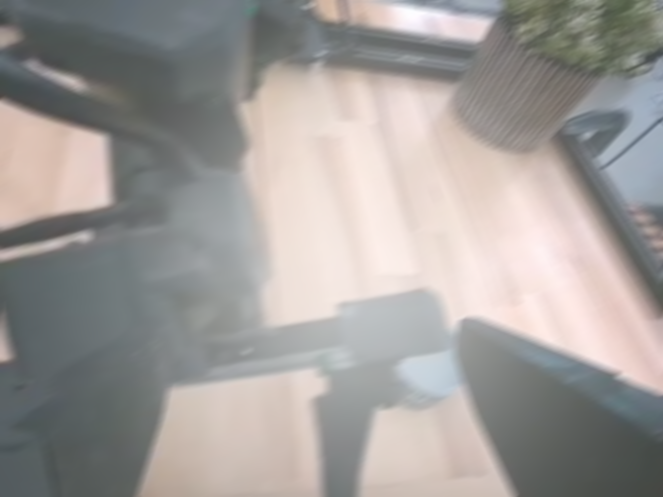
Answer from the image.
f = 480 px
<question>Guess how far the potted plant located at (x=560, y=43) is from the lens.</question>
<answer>19.1 inches</answer>
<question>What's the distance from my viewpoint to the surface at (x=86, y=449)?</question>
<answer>2.5 inches</answer>
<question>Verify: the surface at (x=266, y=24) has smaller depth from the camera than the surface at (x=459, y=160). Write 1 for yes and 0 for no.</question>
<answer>1</answer>
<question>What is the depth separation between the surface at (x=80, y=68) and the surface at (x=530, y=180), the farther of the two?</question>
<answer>18.6 inches</answer>
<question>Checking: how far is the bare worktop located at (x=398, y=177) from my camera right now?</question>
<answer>20.7 inches</answer>
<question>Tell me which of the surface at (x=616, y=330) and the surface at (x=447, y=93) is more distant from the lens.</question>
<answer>the surface at (x=447, y=93)</answer>
